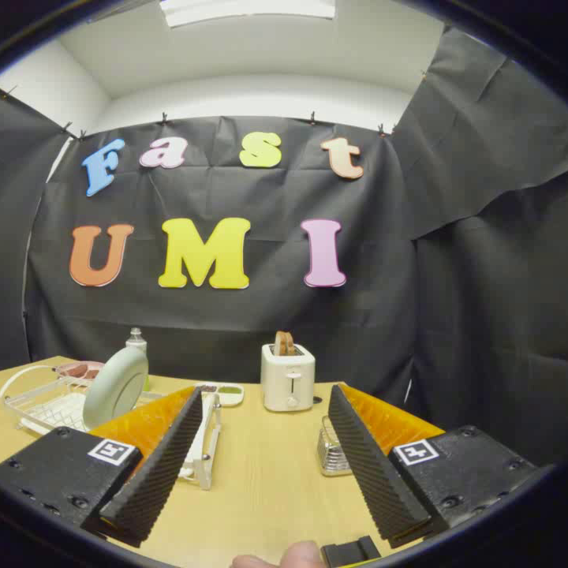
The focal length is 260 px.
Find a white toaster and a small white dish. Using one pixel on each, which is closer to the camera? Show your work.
White toaster: at (288, 377), depth ≈ 56.8 cm
Small white dish: at (229, 393), depth ≈ 66.0 cm
Compare the depths: 56.8 < 66.0
Closer: white toaster
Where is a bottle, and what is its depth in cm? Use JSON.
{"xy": [137, 341], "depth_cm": 65.0}
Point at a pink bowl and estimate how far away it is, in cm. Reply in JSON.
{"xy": [80, 368], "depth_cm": 62.4}
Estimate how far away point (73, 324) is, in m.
0.814
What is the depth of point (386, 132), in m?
1.075
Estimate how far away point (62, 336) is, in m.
0.796
